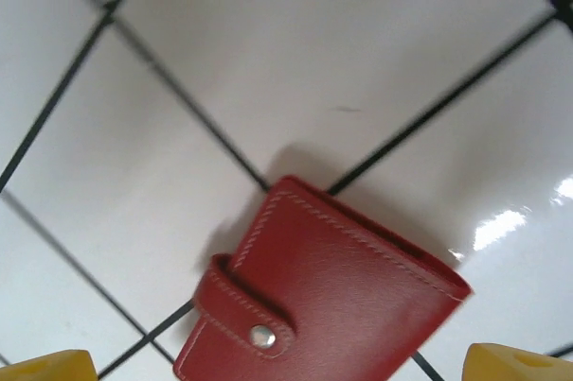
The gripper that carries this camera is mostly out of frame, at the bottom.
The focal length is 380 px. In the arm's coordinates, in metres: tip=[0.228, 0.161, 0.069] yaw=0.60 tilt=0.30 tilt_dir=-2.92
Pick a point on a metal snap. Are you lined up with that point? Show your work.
Metal snap: at (262, 334)
Going straight down, the gripper lands at: (309, 288)
Error right in the picture ~ -0.017 m
Error up in the picture ~ -0.019 m
Picture right, in the arm's axes = (cos(yaw), sin(yaw)) = (cos(0.60), sin(0.60)) = (0.825, 0.565)
Picture up, in the arm's axes = (-sin(yaw), cos(yaw)) = (-0.565, 0.825)
Move = error right * picture right + error up * picture up = -0.017 * (0.825, 0.565) + (-0.019) * (-0.565, 0.825) = (-0.003, -0.025) m
Target = tip + move = (0.228, 0.161) + (-0.003, -0.025) = (0.225, 0.136) m
Length of the move = sqrt((-0.003)**2 + (-0.025)**2) = 0.025 m
Lined up (within 0.02 m)? 0.025 >= 0.02, so no
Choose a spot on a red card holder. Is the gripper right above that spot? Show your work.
Red card holder: at (327, 350)
Going straight down, the gripper lands at: (309, 288)
Error right in the picture ~ 0.007 m
Error up in the picture ~ -0.024 m
Picture right, in the arm's axes = (cos(yaw), sin(yaw)) = (cos(0.60), sin(0.60)) = (0.825, 0.565)
Picture up, in the arm's axes = (-sin(yaw), cos(yaw)) = (-0.565, 0.825)
Move = error right * picture right + error up * picture up = 0.007 * (0.825, 0.565) + (-0.024) * (-0.565, 0.825) = (0.019, -0.016) m
Target = tip + move = (0.228, 0.161) + (0.019, -0.016) = (0.247, 0.145) m
Length of the move = sqrt(0.019**2 + (-0.016)**2) = 0.025 m
Lined up (within 0.02 m)? 0.025 >= 0.02, so no
